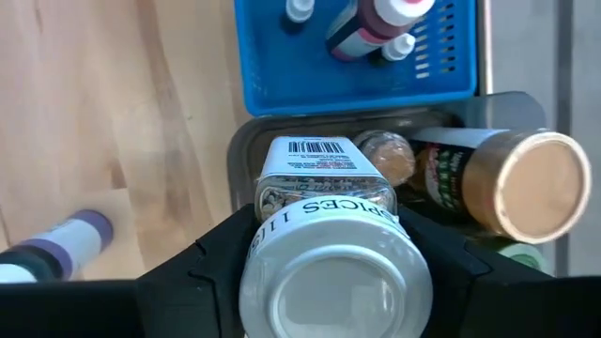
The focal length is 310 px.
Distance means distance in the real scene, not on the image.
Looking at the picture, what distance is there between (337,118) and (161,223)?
16.1 centimetres

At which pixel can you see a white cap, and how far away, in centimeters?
(328, 276), 6.5 centimeters

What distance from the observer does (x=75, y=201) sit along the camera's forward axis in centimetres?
22.3

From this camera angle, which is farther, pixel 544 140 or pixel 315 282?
pixel 544 140

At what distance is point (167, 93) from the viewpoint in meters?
0.224

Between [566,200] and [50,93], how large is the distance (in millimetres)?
324

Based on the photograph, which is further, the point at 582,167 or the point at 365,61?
the point at 365,61

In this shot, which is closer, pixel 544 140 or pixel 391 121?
pixel 544 140

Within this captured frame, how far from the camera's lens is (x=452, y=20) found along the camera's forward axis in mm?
212

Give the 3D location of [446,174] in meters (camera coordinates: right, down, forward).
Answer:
(0.089, 0.004, 0.183)

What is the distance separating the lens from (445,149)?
7.48 inches

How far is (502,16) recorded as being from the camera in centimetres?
31.7

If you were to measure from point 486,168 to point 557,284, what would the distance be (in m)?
0.131

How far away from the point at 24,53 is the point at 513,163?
0.306 metres

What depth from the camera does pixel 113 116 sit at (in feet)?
0.721

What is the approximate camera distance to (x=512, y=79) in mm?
328

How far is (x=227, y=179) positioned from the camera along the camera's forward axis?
23.9cm

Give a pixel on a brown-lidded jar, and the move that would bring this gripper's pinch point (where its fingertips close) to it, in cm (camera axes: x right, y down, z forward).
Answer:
(521, 183), offset (10.1, -1.1, 4.3)

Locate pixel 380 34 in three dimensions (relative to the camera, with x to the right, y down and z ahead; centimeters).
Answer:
(4.6, -7.5, 17.1)
